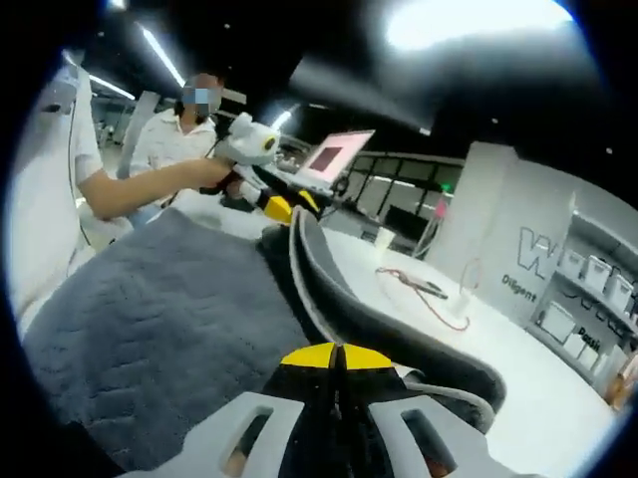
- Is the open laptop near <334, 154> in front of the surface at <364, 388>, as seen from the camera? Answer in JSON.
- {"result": false}
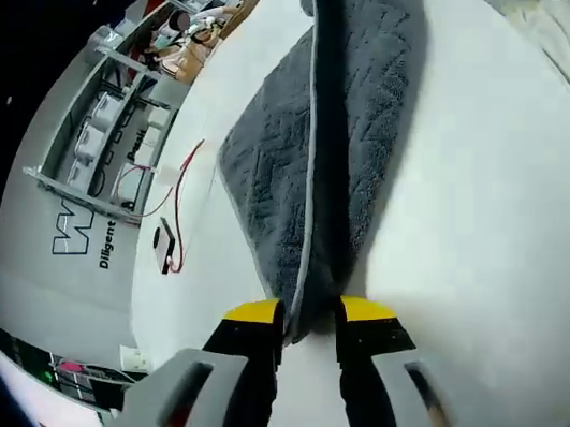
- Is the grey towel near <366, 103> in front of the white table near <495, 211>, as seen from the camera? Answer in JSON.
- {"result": false}
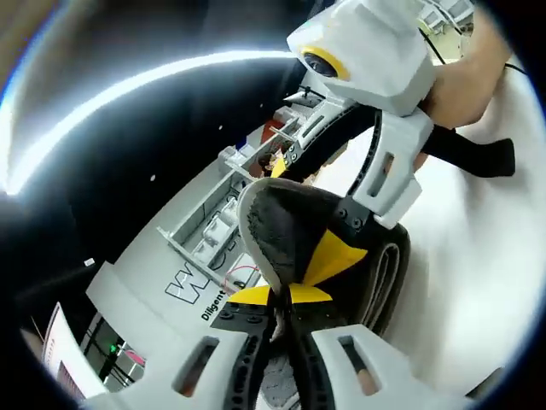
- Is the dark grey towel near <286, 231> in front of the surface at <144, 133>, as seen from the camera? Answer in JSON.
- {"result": true}
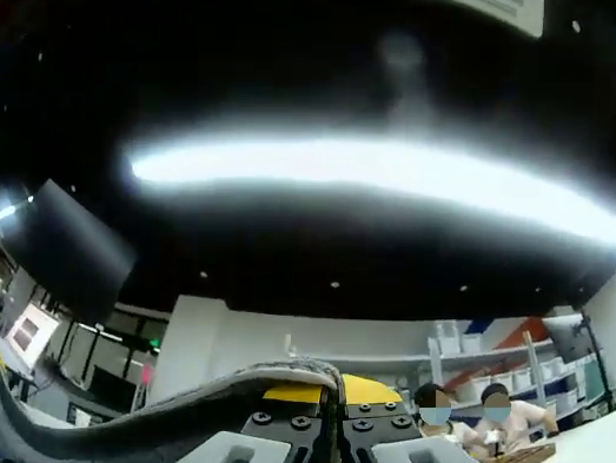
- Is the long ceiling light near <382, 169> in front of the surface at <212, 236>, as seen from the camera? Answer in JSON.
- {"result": true}
